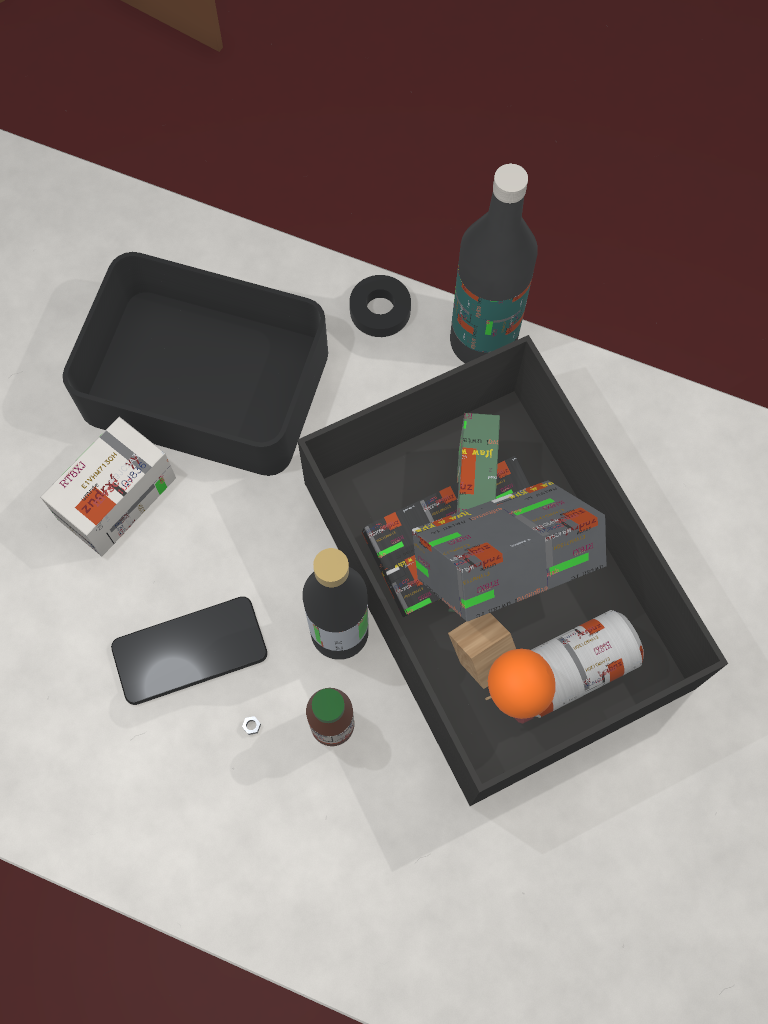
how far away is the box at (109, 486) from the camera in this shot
Approx. 3.9 ft.
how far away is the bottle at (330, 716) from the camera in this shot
Approx. 3.6 ft.
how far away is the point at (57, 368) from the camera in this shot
Approx. 4.3 ft.
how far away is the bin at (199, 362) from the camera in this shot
Approx. 4.3 ft.
